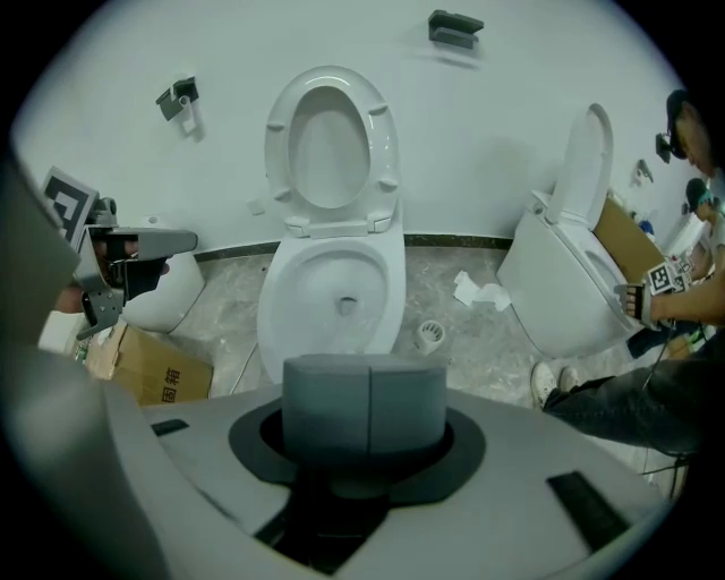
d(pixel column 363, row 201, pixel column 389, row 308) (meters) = 0.290
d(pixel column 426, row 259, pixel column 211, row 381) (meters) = 1.277
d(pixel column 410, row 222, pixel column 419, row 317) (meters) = 0.517
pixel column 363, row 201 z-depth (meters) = 0.422
